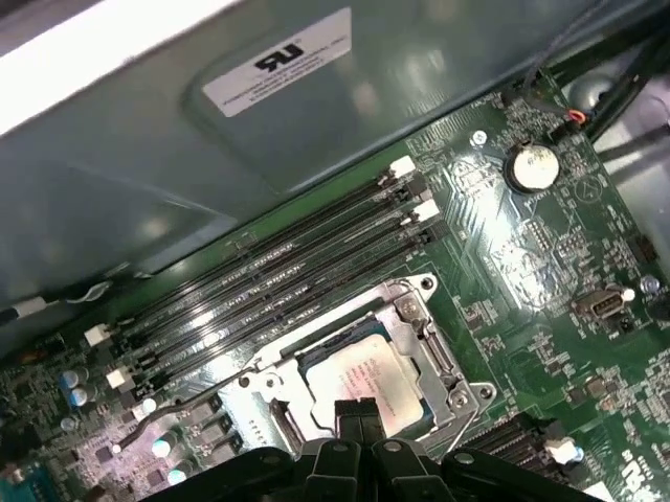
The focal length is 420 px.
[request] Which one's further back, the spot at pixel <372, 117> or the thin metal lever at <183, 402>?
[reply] The thin metal lever at <183, 402>
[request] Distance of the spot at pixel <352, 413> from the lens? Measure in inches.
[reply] 5.6 inches
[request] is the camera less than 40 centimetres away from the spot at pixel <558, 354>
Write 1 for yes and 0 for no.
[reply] 1
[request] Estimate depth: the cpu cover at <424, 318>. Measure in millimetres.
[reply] 182 millimetres
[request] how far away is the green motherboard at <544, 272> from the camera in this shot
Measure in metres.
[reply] 0.186 metres
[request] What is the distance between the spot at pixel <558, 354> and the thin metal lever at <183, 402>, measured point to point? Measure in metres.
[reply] 0.172 metres
